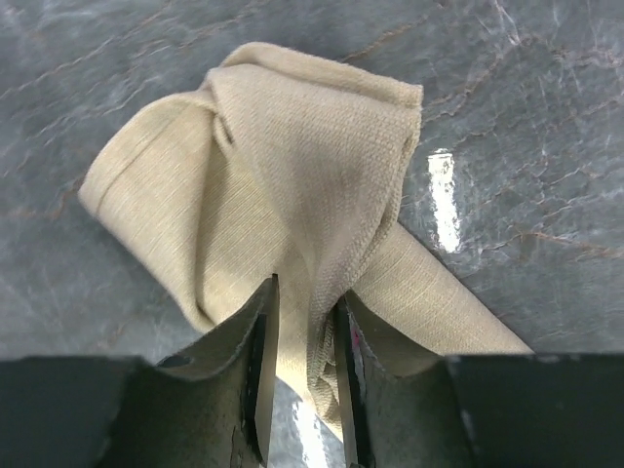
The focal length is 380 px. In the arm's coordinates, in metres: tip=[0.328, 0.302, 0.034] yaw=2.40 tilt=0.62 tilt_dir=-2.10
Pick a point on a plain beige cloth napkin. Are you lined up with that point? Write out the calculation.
Plain beige cloth napkin: at (256, 175)
Spot straight below the gripper: (307, 282)
Gap right in the picture ≈ -0.017 m
Gap up in the picture ≈ 0.044 m
Picture right, in the arm's axes = (cos(yaw), sin(yaw)) = (cos(2.40), sin(2.40)) = (-0.737, 0.675)
Picture up, in the arm's axes = (-sin(yaw), cos(yaw)) = (-0.675, -0.737)
Move = gap right × picture right + gap up × picture up = -0.017 × (-0.737, 0.675) + 0.044 × (-0.675, -0.737) = (-0.017, -0.044) m
Goal = tip + move = (0.328, 0.302) + (-0.017, -0.044) = (0.311, 0.258) m
Length of the move = √((-0.017)² + (-0.044)²) = 0.047 m
Lined up (within 0.02 m)? 0.047 ≥ 0.02, so no
